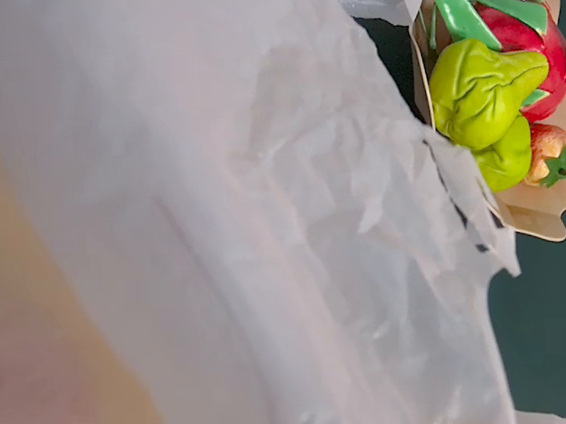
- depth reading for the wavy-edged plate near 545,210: 426 mm
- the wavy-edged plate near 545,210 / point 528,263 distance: 61 mm
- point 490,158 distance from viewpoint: 371 mm
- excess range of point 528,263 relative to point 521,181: 78 mm
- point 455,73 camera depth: 353 mm
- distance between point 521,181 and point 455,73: 100 mm
